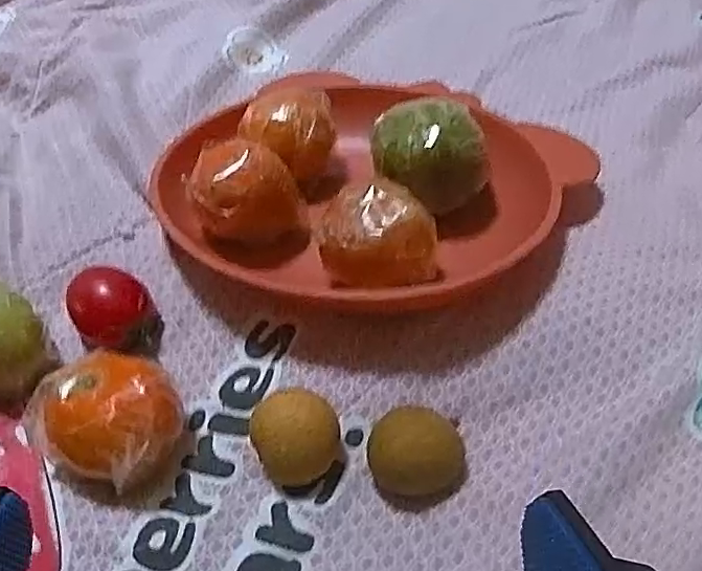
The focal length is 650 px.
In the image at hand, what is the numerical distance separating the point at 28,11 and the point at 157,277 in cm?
29.3

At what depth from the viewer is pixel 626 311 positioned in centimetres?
19.3

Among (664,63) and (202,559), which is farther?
(664,63)

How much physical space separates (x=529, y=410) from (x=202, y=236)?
0.129 metres

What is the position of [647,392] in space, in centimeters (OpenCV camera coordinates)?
(8.9, 3.0, 17.6)

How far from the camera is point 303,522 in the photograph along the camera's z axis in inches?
6.50

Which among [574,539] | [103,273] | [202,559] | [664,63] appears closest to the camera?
[574,539]

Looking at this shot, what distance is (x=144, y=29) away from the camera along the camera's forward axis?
0.352m

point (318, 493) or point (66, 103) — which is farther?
point (66, 103)

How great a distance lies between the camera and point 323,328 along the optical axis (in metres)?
0.207

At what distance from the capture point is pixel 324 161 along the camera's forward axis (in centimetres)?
25.4

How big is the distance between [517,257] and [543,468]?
6.1cm

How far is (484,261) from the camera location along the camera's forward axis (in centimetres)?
21.9

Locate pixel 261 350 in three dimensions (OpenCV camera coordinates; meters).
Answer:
(-0.029, 0.021, 0.206)

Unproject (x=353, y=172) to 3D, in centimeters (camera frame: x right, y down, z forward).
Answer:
(0.1, -4.6, 25.8)

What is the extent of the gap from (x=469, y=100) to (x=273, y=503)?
186 mm

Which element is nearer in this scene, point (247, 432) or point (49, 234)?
point (247, 432)

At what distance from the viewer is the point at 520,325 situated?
7.72 inches

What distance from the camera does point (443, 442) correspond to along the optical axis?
16.5 cm

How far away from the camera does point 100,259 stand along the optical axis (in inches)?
9.24

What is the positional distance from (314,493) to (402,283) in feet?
0.225

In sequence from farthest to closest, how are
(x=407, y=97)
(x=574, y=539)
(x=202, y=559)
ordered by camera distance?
(x=407, y=97)
(x=202, y=559)
(x=574, y=539)

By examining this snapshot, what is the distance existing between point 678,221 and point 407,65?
15.7cm
